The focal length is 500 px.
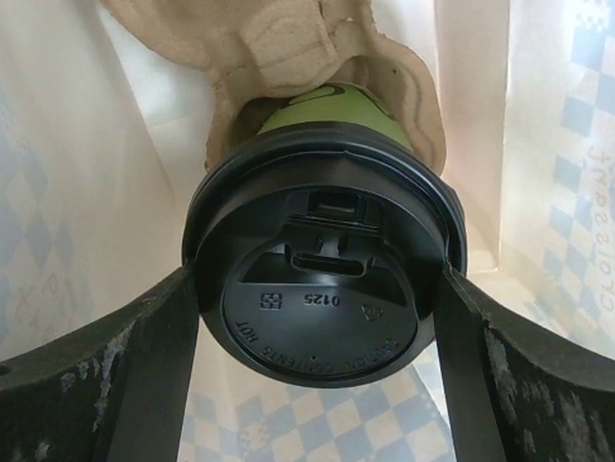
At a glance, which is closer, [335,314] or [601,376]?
[601,376]

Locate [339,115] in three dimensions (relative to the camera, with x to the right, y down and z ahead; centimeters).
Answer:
(1.1, -3.9, 16.7)

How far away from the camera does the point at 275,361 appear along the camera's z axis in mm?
146

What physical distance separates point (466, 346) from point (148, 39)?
15.6cm

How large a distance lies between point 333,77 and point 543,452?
0.588 feet

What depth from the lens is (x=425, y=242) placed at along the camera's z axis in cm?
12.7

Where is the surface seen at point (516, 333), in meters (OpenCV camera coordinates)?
(0.039, 0.019, 0.091)

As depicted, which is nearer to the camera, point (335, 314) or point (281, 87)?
point (335, 314)

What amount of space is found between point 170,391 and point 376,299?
0.06 metres

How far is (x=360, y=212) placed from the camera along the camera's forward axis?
0.13 meters

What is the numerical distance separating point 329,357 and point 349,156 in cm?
5.8

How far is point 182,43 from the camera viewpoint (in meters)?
0.19

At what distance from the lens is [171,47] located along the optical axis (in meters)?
0.19

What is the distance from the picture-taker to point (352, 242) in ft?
0.42

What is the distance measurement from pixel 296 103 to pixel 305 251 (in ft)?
0.28

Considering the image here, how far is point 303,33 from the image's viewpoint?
0.634ft

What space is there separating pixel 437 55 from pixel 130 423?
22.5 cm

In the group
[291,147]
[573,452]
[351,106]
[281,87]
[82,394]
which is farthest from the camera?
[281,87]

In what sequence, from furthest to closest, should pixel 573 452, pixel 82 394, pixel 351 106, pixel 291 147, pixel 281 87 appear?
1. pixel 281 87
2. pixel 351 106
3. pixel 291 147
4. pixel 82 394
5. pixel 573 452

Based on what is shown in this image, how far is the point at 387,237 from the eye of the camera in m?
0.13

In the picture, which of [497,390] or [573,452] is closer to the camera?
[573,452]

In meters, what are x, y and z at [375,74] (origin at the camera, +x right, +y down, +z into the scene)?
(0.029, -0.068, 0.211)

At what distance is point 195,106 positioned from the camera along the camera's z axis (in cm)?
23.1
